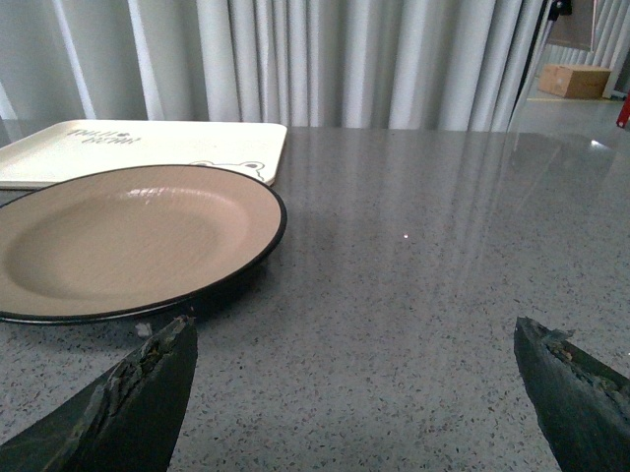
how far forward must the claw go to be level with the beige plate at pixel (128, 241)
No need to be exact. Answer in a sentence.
The gripper's remaining advance to be level with the beige plate at pixel (128, 241) is 8 in.
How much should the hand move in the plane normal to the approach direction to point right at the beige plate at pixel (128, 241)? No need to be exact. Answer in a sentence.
To center the beige plate at pixel (128, 241) on the tool axis, the gripper moves 6 in left and 4 in down.
